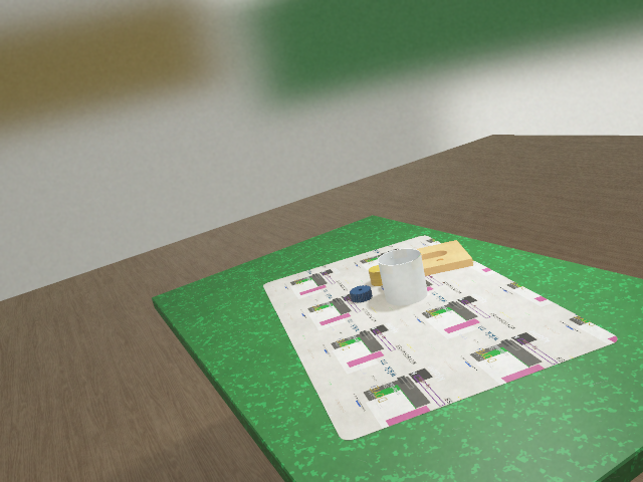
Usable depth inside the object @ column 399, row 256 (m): 0.073
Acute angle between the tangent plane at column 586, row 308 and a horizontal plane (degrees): 0
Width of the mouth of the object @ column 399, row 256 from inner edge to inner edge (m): 0.073
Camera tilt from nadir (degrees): 73
